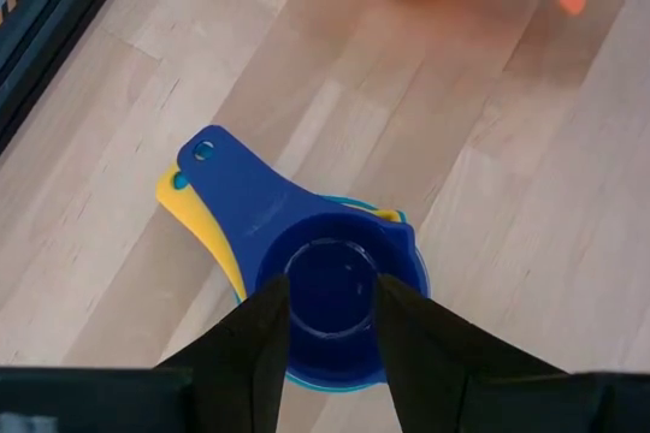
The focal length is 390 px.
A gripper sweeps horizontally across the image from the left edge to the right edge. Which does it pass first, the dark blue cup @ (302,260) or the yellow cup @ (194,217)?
The yellow cup
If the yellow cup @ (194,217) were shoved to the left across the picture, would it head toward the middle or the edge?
The edge
